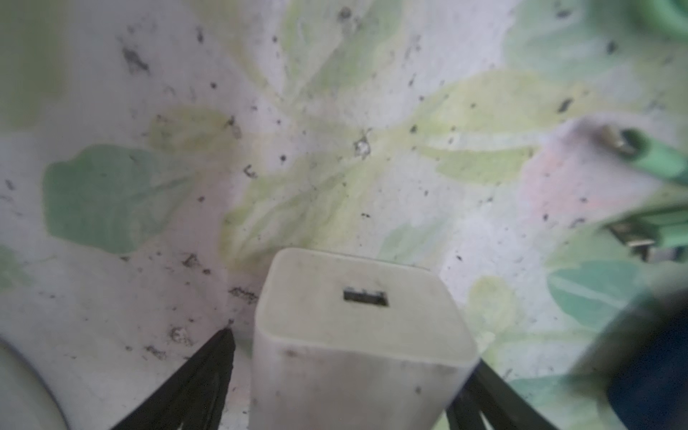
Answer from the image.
Right now, the white charger cube is 4.8 cm from the gripper tips.
